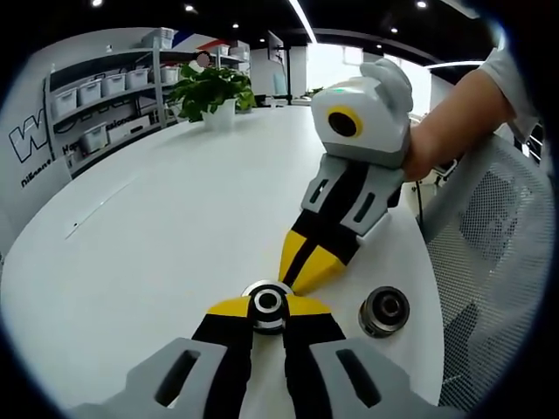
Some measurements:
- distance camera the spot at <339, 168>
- Somewhere near 15.5 cm.
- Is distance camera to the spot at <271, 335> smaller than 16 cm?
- yes
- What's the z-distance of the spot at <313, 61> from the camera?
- 392.5 cm, roughly.
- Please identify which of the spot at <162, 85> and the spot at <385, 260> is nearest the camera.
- That's the spot at <385, 260>.
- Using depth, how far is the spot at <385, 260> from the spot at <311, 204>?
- Roughly 10.5 cm in a straight line.
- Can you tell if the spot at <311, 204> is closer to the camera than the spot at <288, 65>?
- yes
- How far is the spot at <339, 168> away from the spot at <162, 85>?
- I'd say 270.7 cm.
